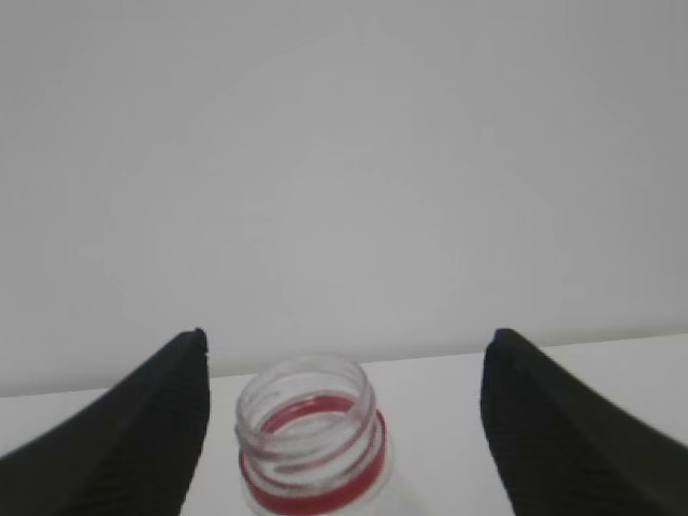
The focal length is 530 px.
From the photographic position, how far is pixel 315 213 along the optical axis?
1.468ft

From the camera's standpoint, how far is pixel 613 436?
3.08 inches

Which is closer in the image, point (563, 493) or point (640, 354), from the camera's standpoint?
point (563, 493)

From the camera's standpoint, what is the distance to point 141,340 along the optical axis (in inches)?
20.01

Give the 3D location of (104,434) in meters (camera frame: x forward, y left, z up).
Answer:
(0.080, 0.036, -0.030)

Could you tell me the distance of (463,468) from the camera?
0.358 meters

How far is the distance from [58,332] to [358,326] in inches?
11.28

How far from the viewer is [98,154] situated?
0.435m

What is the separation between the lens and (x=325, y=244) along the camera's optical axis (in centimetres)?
45.9

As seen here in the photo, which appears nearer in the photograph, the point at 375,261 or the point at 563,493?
the point at 563,493

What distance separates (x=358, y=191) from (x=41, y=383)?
37.8 centimetres

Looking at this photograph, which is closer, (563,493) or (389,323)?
(563,493)

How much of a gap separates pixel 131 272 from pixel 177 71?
18.5cm

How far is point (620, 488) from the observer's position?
70 mm

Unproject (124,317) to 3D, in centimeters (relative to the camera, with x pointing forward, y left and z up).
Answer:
(49.8, 20.8, -7.4)

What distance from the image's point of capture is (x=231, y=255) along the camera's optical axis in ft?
1.529

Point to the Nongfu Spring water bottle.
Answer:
[312, 446]

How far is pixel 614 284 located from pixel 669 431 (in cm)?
13.9
